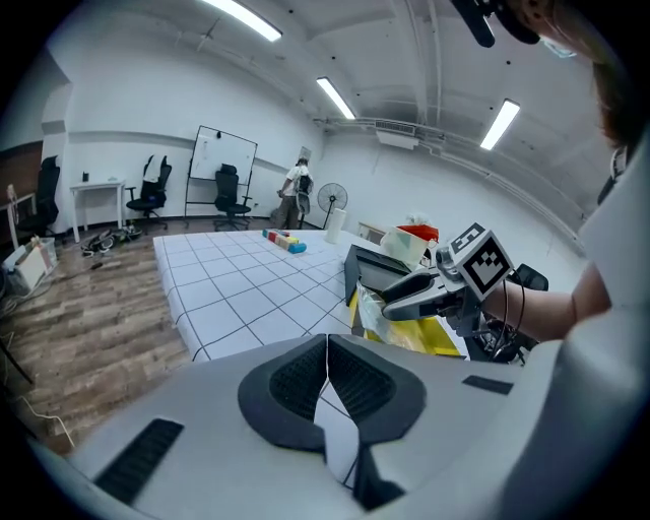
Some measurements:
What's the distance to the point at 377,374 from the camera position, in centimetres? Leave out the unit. 6.1
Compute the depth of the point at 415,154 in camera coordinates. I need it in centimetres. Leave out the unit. 300.9
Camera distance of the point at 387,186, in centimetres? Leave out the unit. 346.8
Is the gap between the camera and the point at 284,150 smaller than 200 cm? no
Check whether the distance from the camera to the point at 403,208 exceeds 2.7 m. yes
